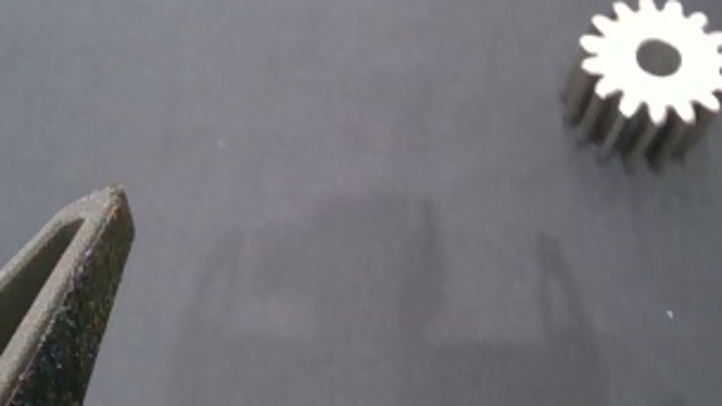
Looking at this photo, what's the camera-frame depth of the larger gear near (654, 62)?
Around 0.268 m
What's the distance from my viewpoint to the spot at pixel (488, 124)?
Around 0.284 m
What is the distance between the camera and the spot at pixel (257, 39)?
Around 0.303 m
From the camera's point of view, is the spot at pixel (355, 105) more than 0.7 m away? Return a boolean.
False
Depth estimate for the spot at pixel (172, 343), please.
Around 0.248 m
